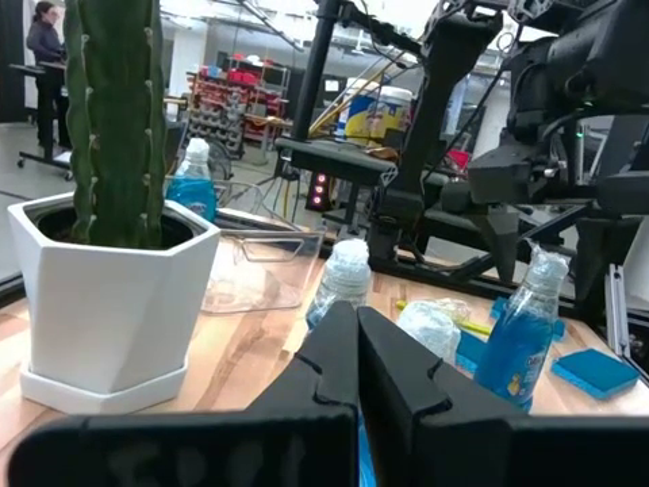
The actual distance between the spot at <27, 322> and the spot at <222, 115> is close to 3.764 metres.
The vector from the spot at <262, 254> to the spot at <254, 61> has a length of 3.898 metres.
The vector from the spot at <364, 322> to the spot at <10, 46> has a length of 5.442 metres.
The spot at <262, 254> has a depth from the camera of 0.518 metres.
